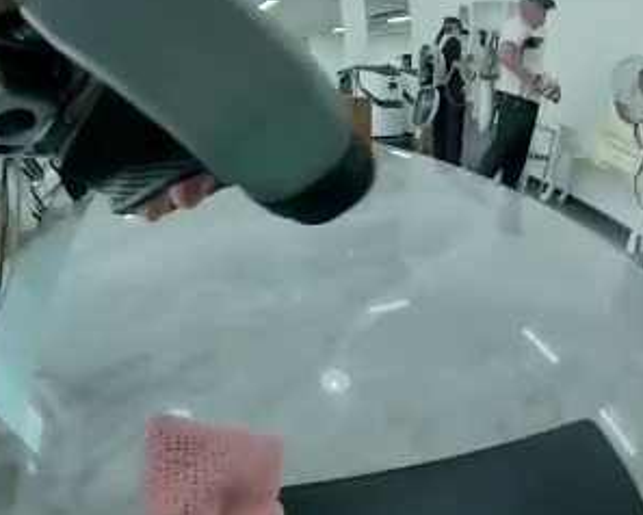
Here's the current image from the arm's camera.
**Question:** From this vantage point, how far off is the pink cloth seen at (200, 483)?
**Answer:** 73 mm

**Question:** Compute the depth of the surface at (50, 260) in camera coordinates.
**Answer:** 2075 mm

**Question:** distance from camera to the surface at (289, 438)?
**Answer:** 155 mm

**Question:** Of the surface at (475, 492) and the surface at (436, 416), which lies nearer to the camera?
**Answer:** The surface at (475, 492)

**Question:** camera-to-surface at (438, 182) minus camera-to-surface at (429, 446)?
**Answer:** 440 mm

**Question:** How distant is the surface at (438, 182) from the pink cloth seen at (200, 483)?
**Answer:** 604 mm

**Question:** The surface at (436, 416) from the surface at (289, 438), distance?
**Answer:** 86 mm

